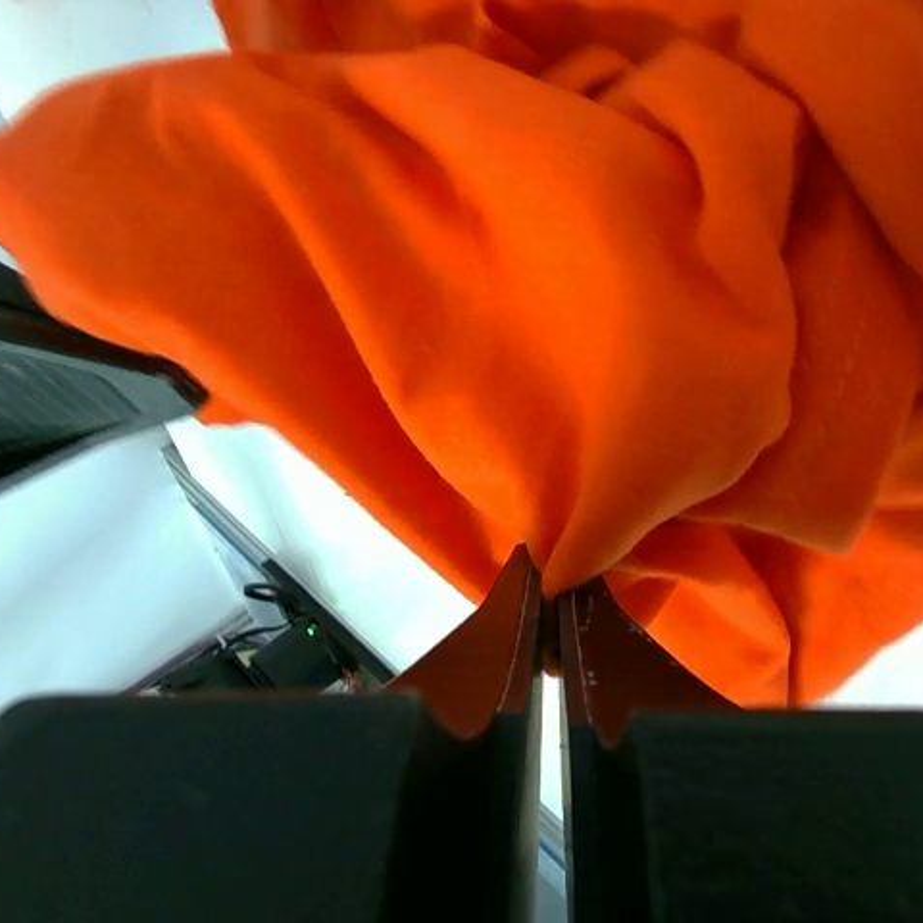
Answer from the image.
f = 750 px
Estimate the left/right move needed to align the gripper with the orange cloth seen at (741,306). Right 28 mm.
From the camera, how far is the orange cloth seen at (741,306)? ~107 mm.
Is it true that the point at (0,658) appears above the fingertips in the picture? No.
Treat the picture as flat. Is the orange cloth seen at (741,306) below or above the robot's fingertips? Above.
